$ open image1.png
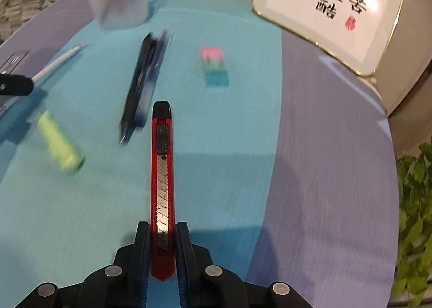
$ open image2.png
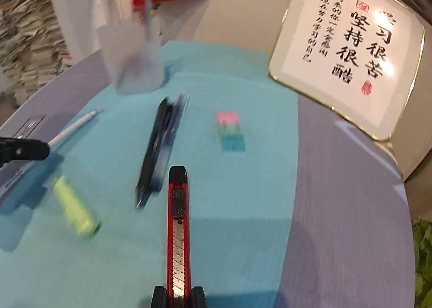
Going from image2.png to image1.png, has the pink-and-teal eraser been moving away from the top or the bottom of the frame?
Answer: the bottom
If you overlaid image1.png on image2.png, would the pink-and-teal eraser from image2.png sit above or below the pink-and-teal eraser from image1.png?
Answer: below
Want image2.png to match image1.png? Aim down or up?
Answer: down
